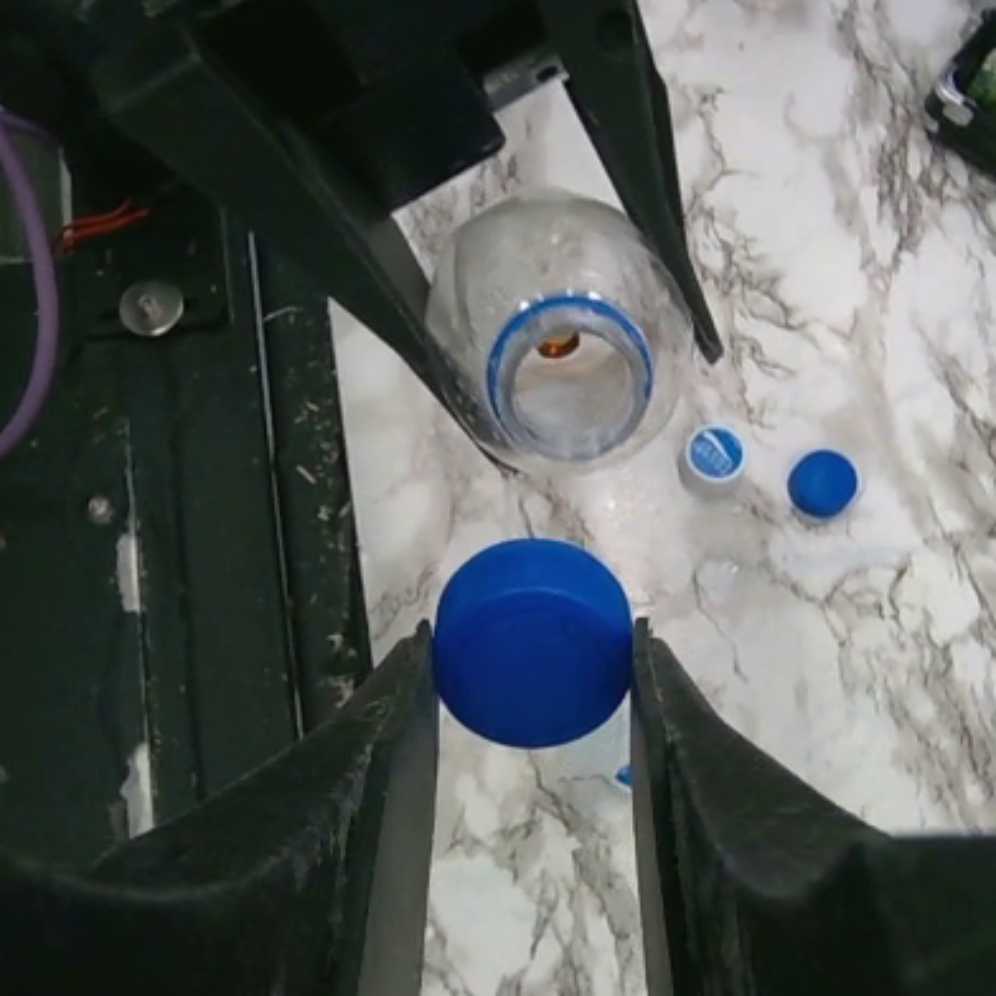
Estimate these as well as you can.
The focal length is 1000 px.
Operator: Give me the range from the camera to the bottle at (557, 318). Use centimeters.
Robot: 17.6 centimeters, roughly.
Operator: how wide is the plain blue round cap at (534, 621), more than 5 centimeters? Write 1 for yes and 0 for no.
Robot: 0
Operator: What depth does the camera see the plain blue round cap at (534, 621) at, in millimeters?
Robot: The depth is 139 millimeters.
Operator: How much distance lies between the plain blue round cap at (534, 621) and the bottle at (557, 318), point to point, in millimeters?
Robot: That's roughly 62 millimeters.
